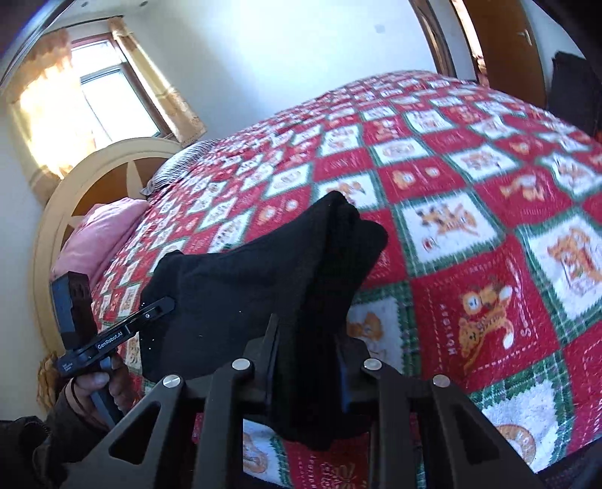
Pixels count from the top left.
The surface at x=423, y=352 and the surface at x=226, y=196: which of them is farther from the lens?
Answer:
The surface at x=226, y=196
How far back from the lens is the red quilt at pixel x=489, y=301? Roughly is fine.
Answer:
About 112 mm
